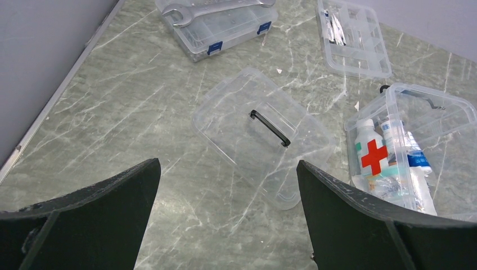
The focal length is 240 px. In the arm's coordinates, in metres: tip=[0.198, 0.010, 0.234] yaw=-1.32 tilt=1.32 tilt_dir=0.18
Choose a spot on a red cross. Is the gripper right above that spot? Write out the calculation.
Red cross: pixel (376, 154)
Where the gripper would land: (193, 210)
Offset right in the picture ~ 0.277 m
Offset up in the picture ~ 0.088 m
Picture right, in the arm's axes = (cos(yaw), sin(yaw)) = (cos(-1.32), sin(-1.32)) = (0.248, -0.969)
Picture up, in the arm's axes = (-sin(yaw), cos(yaw)) = (0.969, 0.248)
Move = offset right * picture right + offset up * picture up = 0.277 * (0.248, -0.969) + 0.088 * (0.969, 0.248) = (0.154, -0.247) m
Goal = tip + move = (0.198, 0.010) + (0.154, -0.247) = (0.352, -0.237) m
Distance to move = sqrt(0.154**2 + (-0.247)**2) = 0.291 m
Lined up (within 0.02 m)? 0.291 >= 0.02, so no
